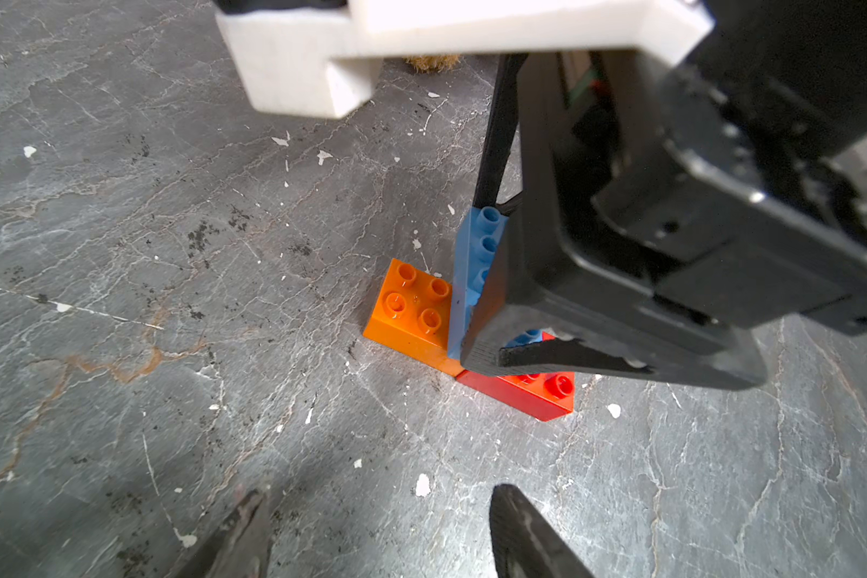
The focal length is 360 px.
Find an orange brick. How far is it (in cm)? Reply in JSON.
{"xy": [407, 325], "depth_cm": 15.4}
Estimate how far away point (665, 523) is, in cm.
16.7
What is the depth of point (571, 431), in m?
0.176
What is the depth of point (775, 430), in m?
0.213
